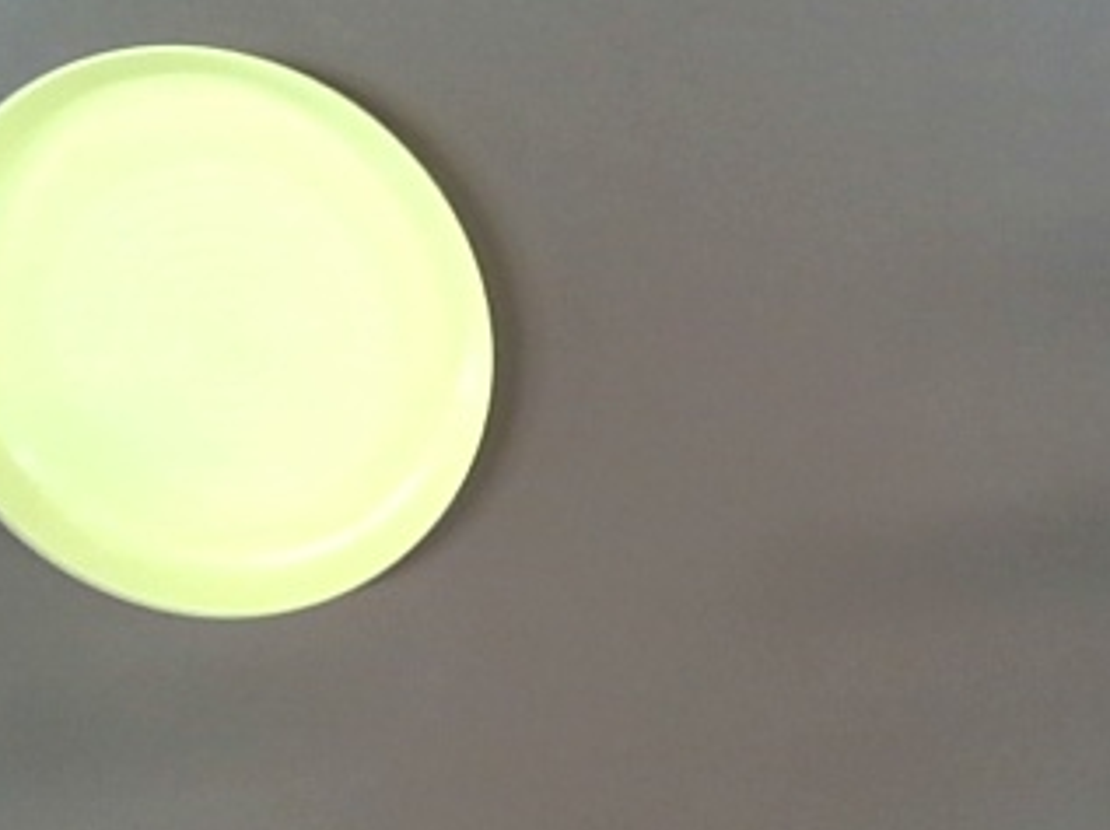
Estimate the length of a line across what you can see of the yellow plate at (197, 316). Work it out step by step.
Physical size ≈ 18.6 cm
Opposite edges: (201, 50), (201, 614)
Size in the image = 614 − 50 = 564 px
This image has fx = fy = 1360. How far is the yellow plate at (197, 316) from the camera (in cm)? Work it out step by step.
Distance = focal length × physical size / size in the image = 1360 × 18.6 / 564 = 44.9 cm
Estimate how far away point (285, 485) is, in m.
0.47
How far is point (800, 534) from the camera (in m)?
0.48
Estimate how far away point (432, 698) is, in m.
0.50
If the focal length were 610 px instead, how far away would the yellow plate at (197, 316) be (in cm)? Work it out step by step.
Distance = focal length × physical size / size in the image = 610 × 18.6 / 564 = 20.1 cm
